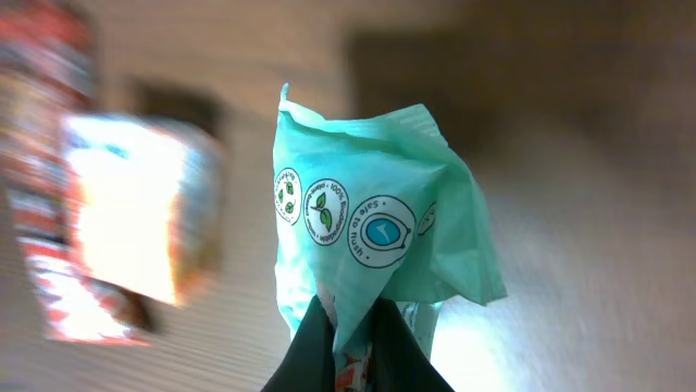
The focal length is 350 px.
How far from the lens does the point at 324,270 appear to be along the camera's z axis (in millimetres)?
79

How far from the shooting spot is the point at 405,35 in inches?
4.79

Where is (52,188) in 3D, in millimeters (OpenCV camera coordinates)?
(-136, -3, 162)

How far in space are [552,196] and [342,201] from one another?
81 millimetres

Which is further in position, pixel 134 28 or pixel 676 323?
pixel 134 28

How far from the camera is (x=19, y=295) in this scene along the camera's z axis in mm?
227

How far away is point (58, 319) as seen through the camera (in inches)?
6.90

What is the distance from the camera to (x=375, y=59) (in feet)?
0.415

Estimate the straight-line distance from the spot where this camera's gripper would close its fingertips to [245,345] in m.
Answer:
0.103

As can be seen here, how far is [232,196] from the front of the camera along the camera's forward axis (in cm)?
15.8

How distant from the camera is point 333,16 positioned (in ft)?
0.420

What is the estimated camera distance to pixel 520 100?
115 millimetres

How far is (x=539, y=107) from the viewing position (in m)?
0.114

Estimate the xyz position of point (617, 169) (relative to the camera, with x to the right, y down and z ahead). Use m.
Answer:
(0.086, -0.008, 0.111)

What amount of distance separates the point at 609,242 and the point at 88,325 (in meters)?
0.229

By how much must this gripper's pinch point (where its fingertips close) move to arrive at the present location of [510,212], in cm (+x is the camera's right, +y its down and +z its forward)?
(5.8, -2.8, 2.9)

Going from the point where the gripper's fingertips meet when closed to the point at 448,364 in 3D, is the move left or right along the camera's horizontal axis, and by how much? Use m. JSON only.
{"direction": "right", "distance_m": 0.043}

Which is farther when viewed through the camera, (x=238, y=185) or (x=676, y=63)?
(x=238, y=185)

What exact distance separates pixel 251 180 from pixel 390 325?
0.328 ft

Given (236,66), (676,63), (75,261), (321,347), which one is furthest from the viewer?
(75,261)

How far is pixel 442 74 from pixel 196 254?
0.423ft

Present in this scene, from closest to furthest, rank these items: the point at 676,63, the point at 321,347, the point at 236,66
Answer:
1. the point at 321,347
2. the point at 676,63
3. the point at 236,66

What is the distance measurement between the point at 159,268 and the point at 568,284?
0.509 feet

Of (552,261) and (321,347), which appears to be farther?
(552,261)

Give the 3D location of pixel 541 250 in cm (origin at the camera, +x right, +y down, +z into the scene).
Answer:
(6.9, 2.0, 12.3)

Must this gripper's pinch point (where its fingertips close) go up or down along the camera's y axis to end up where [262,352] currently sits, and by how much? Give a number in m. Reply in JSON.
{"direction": "down", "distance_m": 0.043}

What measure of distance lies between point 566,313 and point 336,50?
126 millimetres
